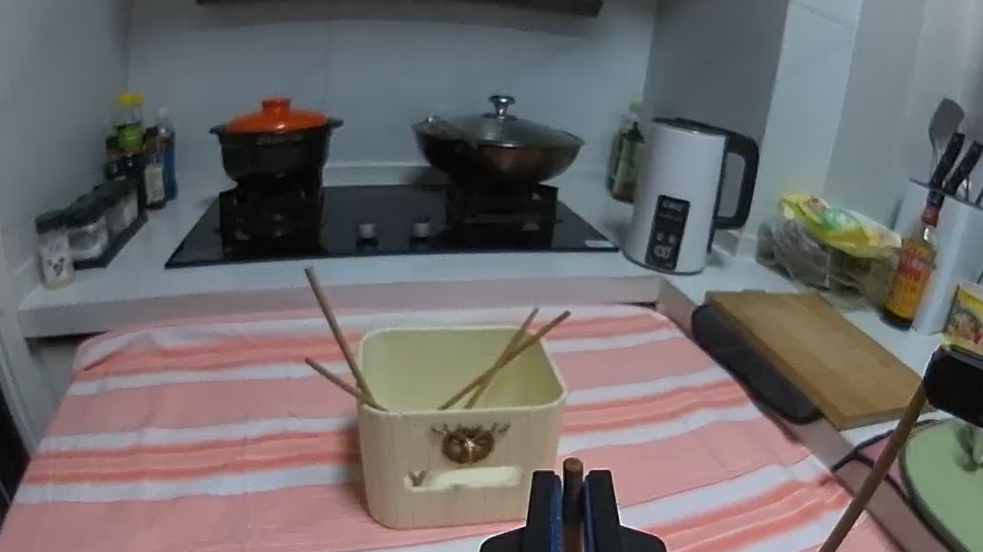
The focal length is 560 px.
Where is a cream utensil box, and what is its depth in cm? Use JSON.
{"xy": [433, 467], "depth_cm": 41.2}
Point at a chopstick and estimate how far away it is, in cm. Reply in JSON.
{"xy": [493, 373], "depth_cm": 49.9}
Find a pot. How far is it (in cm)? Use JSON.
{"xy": [273, 142], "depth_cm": 78.2}
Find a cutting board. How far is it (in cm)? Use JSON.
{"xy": [813, 345], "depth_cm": 68.6}
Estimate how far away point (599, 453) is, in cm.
56.2
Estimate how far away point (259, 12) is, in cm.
90.6
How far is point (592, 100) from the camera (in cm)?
128.8
